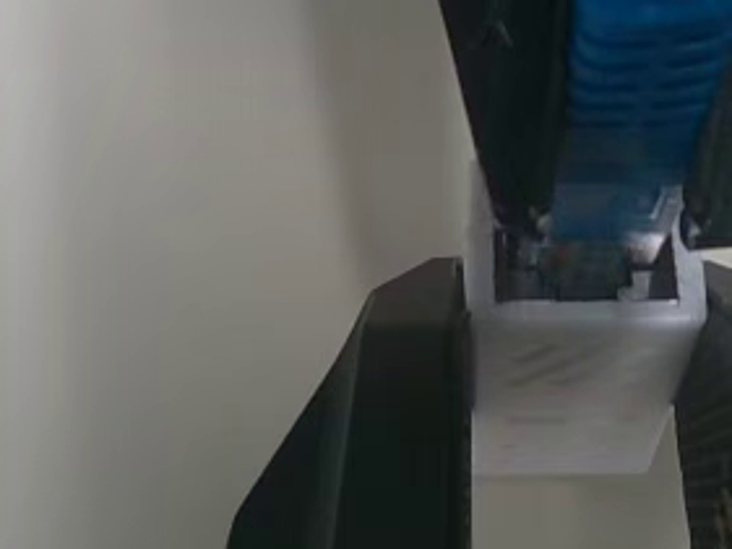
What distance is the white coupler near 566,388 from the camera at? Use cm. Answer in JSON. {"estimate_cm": 9.2}
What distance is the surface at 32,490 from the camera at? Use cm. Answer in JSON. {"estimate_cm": 11.7}
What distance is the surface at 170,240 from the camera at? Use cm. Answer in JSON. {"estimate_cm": 12.3}
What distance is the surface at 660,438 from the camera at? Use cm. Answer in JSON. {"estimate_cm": 10.6}
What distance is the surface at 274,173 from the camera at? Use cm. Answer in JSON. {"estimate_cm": 12.4}
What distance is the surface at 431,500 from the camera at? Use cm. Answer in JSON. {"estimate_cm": 6.6}
